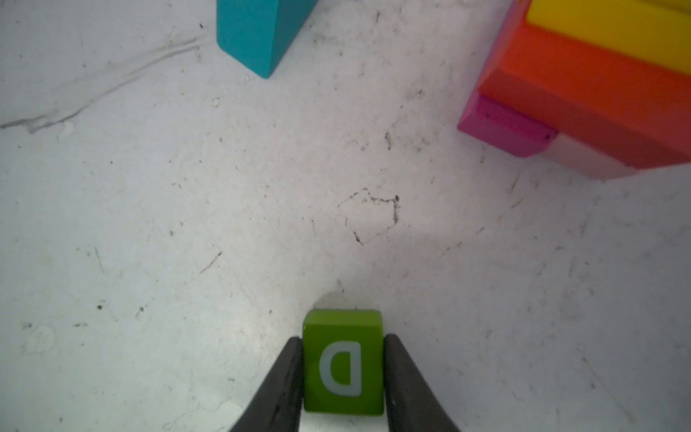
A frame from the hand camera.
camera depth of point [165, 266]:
4 in.
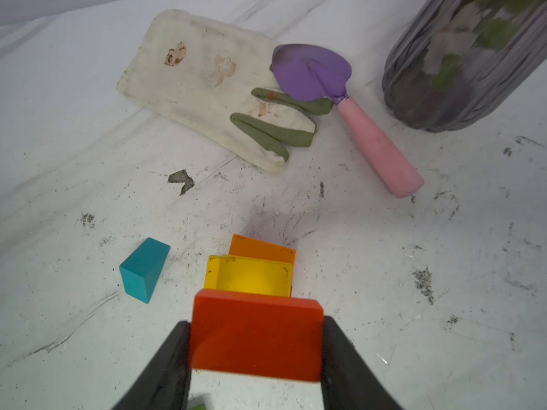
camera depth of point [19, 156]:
11 in.
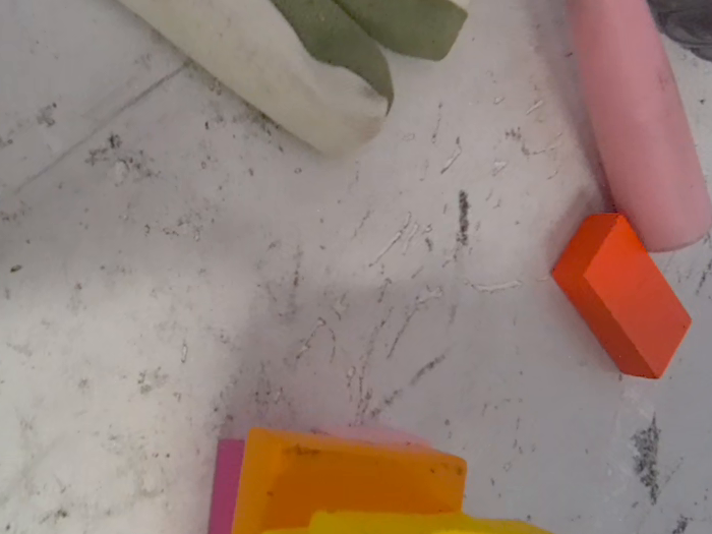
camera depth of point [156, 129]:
6 in.
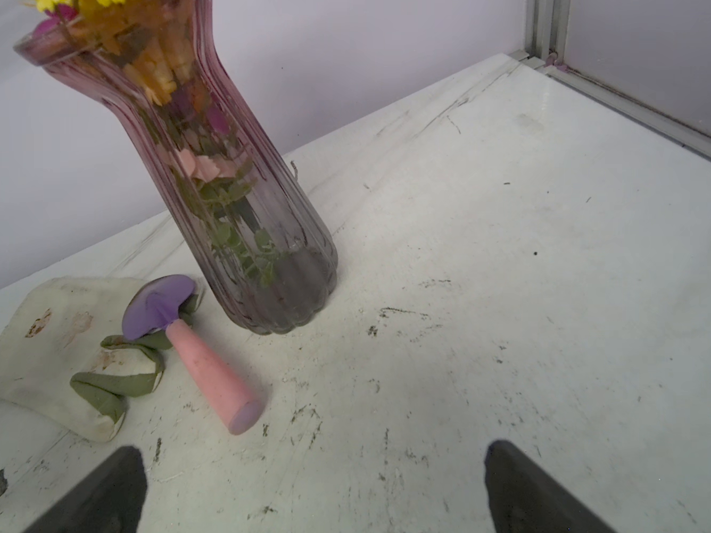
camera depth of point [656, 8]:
14 in.
